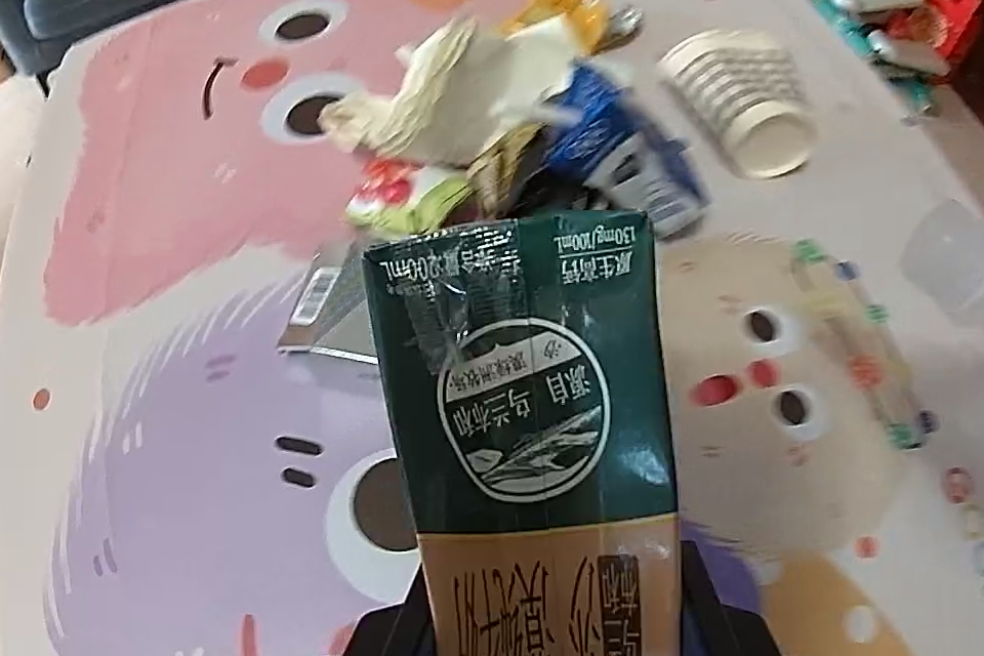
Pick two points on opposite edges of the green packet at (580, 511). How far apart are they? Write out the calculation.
Actual size ≈ 4.1 cm
Endpoints: (417, 527), (676, 502)
Size in pixels = √((676 − 417)² + (527 − 502)²) = 260 px
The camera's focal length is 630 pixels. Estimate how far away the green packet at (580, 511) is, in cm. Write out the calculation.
Depth = focal length × actual size / size in pixels = 630 × 4.1 / 260 = 9.9 cm
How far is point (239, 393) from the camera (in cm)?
25.8
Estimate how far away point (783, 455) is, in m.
0.273
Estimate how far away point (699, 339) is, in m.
0.294
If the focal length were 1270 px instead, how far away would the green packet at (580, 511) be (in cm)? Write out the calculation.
Depth = focal length × actual size / size in pixels = 1270 × 4.1 / 260 = 20.0 cm
